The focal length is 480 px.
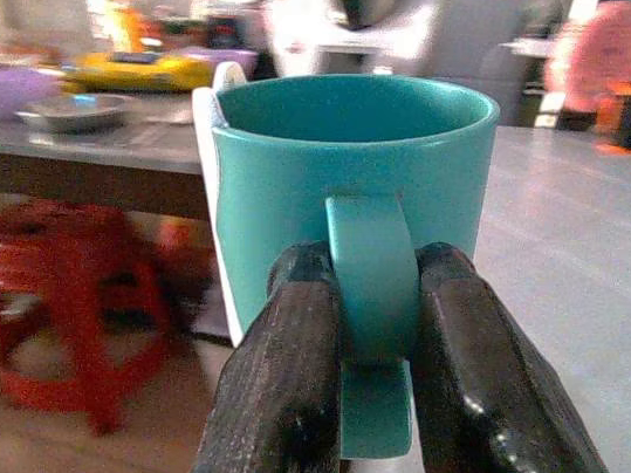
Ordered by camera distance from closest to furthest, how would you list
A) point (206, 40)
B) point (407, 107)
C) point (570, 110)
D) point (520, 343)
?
point (520, 343)
point (407, 107)
point (570, 110)
point (206, 40)

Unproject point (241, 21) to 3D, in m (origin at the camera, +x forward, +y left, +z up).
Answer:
(1.136, 0.175, 0.515)

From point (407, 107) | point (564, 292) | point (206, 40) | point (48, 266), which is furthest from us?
point (206, 40)

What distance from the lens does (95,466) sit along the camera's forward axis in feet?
3.12

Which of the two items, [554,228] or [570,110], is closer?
[554,228]

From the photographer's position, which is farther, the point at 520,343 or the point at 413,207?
the point at 413,207

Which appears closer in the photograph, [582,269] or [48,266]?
[582,269]

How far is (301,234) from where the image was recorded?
10.0cm

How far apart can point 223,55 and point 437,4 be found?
17.76 inches

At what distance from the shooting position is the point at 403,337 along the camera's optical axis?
0.08 meters

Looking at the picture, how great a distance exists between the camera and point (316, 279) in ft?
0.25

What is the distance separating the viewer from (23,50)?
114.8 cm

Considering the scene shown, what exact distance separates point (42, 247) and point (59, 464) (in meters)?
0.44

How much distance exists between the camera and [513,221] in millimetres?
431

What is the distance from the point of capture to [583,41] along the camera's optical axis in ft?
2.28

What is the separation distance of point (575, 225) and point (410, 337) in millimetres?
409

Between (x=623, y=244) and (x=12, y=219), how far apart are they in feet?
3.50

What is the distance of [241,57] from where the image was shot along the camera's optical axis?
40.79 inches

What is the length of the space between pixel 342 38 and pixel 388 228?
89.5 centimetres

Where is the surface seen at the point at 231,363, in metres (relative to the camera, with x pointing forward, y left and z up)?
(0.065, 0.011, -0.017)

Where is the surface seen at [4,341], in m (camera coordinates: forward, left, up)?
(1.044, 0.681, -0.229)

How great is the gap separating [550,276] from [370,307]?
0.992 feet

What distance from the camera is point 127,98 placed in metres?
0.78
